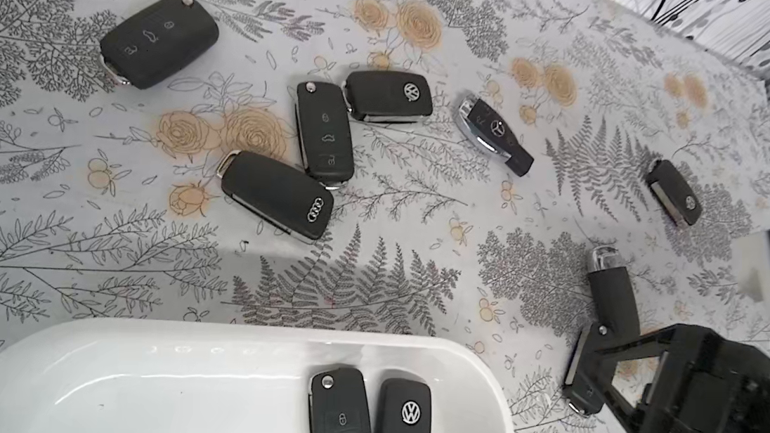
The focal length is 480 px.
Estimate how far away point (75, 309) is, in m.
0.243
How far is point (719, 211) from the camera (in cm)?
51.3
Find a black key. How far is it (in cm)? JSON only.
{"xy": [321, 105], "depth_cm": 31.3}
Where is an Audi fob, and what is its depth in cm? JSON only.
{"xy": [270, 187], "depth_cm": 28.3}
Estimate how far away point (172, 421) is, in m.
0.246
